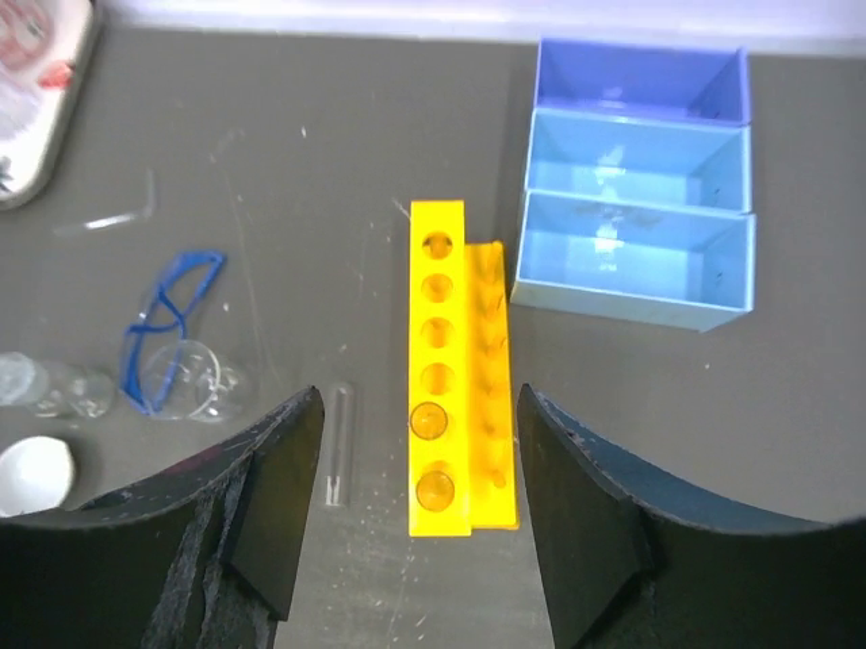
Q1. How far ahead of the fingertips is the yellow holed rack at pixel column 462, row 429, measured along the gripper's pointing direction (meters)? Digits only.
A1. 0.090

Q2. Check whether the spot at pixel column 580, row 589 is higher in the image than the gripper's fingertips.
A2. no

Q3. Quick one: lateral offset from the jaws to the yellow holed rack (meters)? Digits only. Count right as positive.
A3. +0.023

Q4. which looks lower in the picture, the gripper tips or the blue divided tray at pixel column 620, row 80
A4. the gripper tips

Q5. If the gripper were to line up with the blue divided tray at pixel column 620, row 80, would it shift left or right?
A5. right

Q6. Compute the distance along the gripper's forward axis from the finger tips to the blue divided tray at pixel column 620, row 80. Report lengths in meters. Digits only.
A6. 0.399

